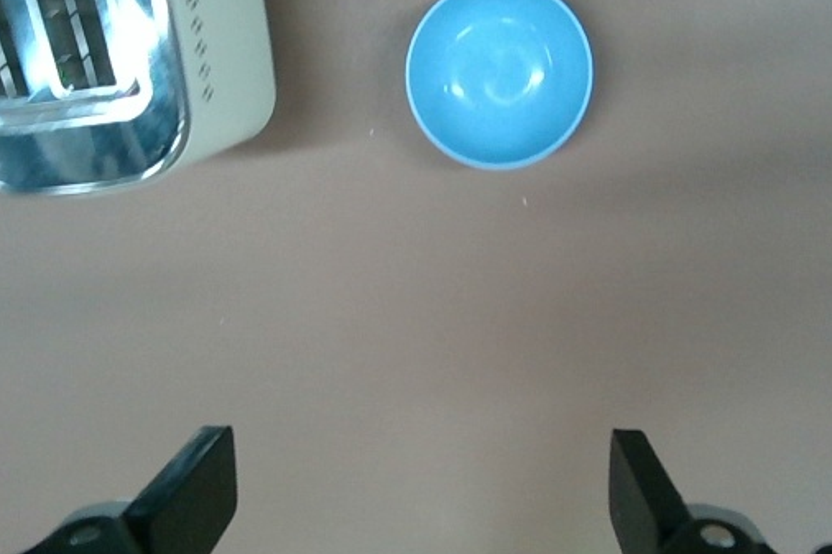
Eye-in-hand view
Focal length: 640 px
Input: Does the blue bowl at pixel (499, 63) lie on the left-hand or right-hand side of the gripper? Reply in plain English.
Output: Relative to my fingers, the blue bowl at pixel (499, 63) is on my right.
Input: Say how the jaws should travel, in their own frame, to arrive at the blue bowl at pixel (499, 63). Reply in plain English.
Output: In the end effector's own frame, reaching the blue bowl at pixel (499, 63) takes a move of 3.8 centimeters right, 15.9 centimeters up and 34.3 centimeters forward.
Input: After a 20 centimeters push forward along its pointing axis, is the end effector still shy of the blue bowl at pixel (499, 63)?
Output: Yep
